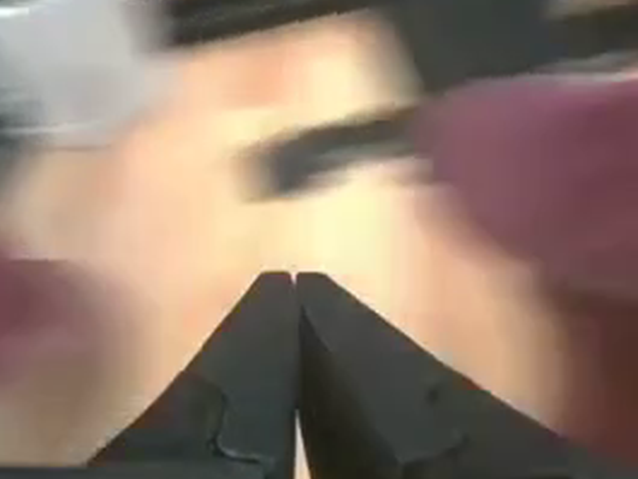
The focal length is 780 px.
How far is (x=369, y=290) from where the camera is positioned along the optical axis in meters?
0.451

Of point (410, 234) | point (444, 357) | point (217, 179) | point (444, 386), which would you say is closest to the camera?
point (444, 386)

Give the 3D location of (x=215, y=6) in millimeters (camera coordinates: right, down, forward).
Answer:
(-96, -215, 699)

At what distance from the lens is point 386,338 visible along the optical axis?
0.283 ft

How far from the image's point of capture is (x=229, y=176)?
0.553m

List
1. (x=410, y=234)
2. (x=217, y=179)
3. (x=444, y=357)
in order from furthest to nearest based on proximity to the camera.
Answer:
(x=217, y=179) → (x=410, y=234) → (x=444, y=357)

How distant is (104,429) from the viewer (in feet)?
1.427

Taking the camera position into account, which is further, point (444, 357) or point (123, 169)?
point (123, 169)

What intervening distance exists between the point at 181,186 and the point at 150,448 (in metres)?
0.511

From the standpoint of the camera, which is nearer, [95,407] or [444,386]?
[444,386]

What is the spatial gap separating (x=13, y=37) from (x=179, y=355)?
26.9 cm

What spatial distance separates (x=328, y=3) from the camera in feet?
2.153

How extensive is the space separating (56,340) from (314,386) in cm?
30.1

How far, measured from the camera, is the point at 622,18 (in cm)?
27.7

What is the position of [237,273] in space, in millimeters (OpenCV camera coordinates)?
(-52, 21, 489)

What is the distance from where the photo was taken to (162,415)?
0.217ft

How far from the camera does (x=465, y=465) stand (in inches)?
2.38

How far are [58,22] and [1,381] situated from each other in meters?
0.291

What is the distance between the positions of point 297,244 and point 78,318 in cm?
15.4

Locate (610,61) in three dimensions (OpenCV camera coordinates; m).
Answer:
(0.102, -0.063, 0.284)

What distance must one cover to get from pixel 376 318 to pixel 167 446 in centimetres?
3.6

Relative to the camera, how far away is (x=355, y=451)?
79 mm

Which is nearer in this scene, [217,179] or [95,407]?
[95,407]
